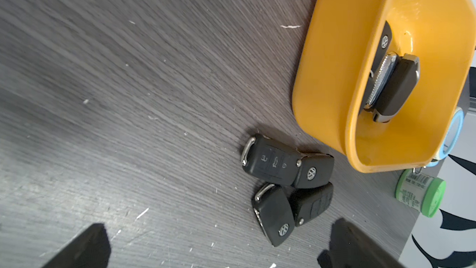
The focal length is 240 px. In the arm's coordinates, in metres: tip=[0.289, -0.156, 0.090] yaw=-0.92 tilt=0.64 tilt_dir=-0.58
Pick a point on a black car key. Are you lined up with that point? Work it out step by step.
Black car key: pixel (271, 208)
Going straight down, the gripper lands at: (149, 158)
Gap right in the image ≈ 0.102 m
Gap up in the image ≈ -0.070 m
Image right, in the arm's axes = (cos(yaw), sin(yaw)) = (cos(-0.92), sin(-0.92)) = (0.606, -0.796)
Image up, in the arm's axes = (-sin(yaw), cos(yaw)) = (0.796, 0.606)
Move = gap right × image right + gap up × image up = 0.102 × (0.606, -0.796) + (-0.070) × (0.796, 0.606) = (0.006, -0.124) m
Goal = tip + move = (0.289, -0.156) + (0.006, -0.124) = (0.295, -0.280) m
Distance to move = √(0.006² + (-0.124)²) = 0.124 m
Lined up (within 0.02 m)? 0.124 ≥ 0.02, so no
